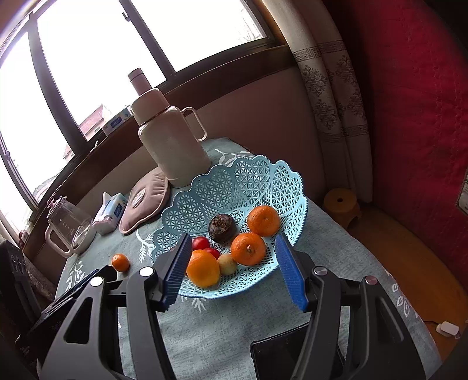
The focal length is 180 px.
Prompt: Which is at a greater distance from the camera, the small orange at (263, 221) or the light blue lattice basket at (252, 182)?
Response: The light blue lattice basket.

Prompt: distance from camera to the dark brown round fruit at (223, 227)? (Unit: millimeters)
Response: I'd say 238 mm.

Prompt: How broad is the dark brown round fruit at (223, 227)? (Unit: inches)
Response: About 1.6 in, judging by the image.

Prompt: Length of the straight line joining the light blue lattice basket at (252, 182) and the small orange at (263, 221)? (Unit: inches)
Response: Straight line: 3.6 in.

